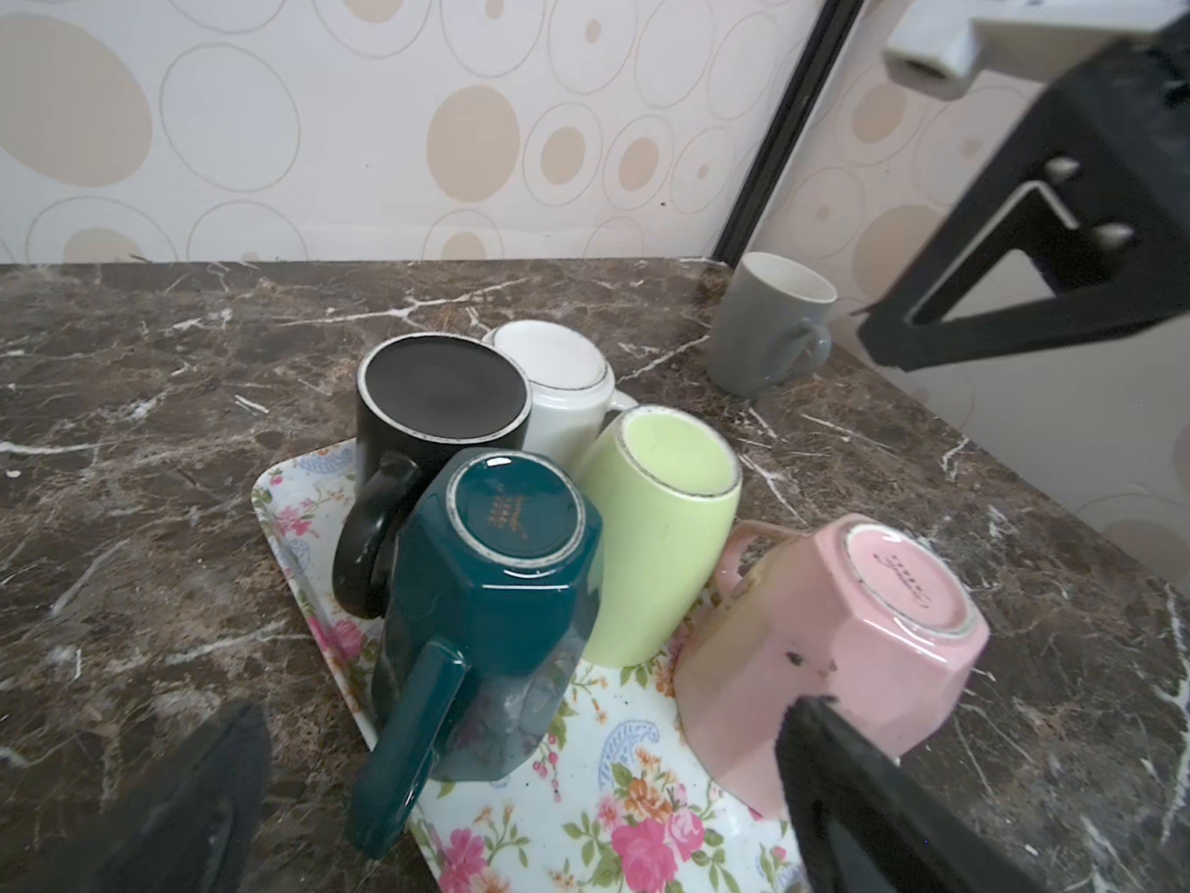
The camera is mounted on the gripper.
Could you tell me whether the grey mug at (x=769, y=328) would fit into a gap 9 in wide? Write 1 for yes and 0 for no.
1
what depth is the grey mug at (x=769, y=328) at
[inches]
17.0 in
